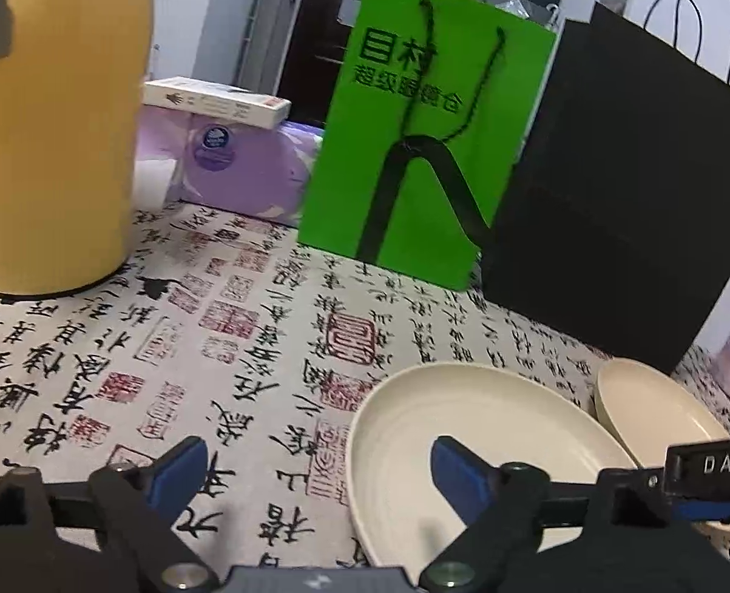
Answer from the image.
<question>Need to know the nearer one: the green bag seen at (x=420, y=139) or the tall yellow jug seen at (x=43, y=128). Return JSON.</question>
<answer>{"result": "tall yellow jug"}</answer>
<question>please estimate depth for the surface at (x=90, y=203)
Answer in cm. Return JSON.</question>
<answer>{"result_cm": 25.2}</answer>
<question>Tell me how far into the scene the surface at (x=252, y=471) sits, measured from the camera. Answer in cm. Return JSON.</question>
<answer>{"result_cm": 20.0}</answer>
<question>From the viewpoint of this shot, is the surface at (x=266, y=536) under 13 centimeters away? Return JSON.</question>
<answer>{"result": false}</answer>
<question>Could you check if the surface at (x=318, y=209) is closer to the camera than 70 centimeters? Return JSON.</question>
<answer>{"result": true}</answer>
